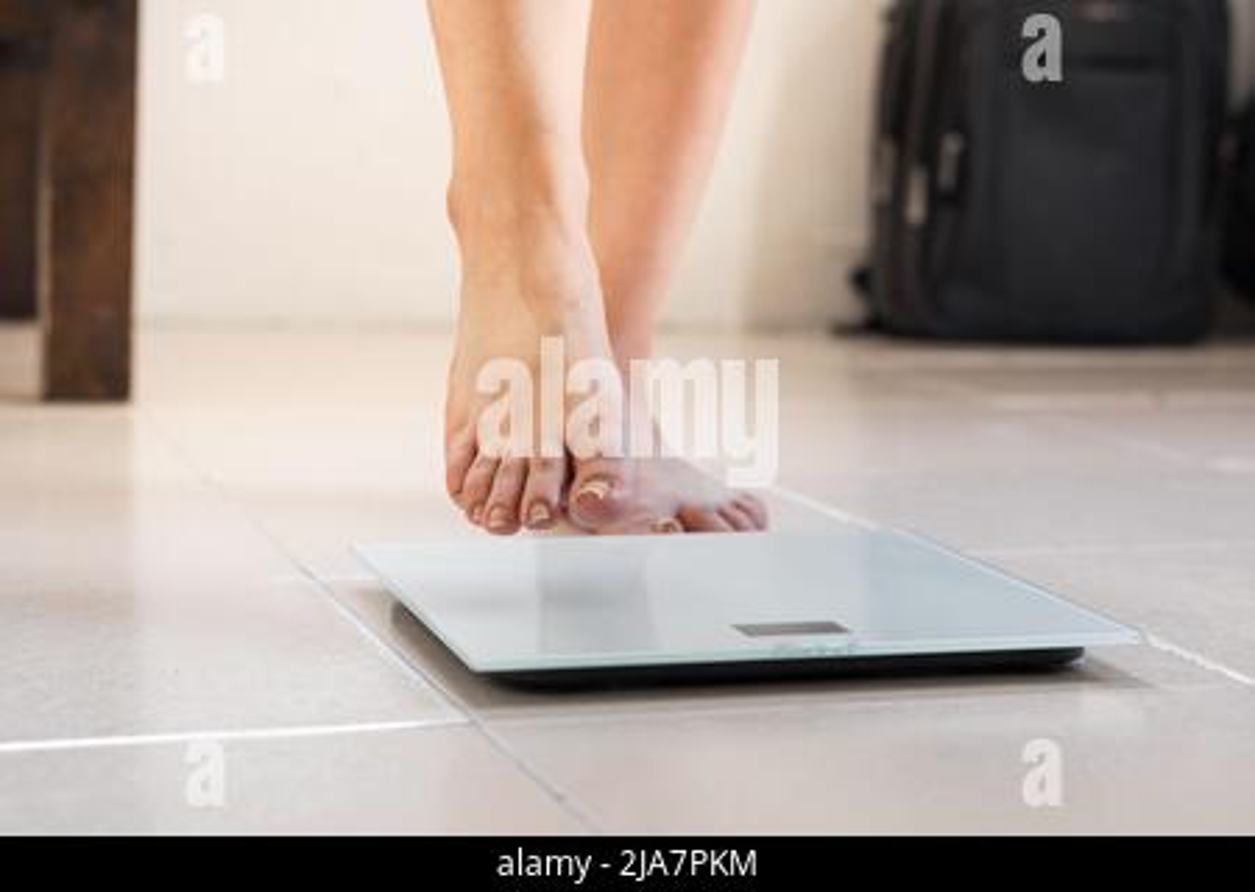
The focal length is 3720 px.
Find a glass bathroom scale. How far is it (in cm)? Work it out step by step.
Position in the image: (726, 609)
Opposite edges: (358, 553), (1133, 636)
Size in pixels = √((1133 − 358)² + (636 − 553)²) = 779 px
Actual size ≈ 38.0 cm
Distance = focal length × actual size ÷ size in pixels = 3720 × 38.0 ÷ 779 = 181.5 cm
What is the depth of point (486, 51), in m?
2.009
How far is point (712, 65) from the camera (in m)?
2.161
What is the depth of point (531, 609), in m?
1.801
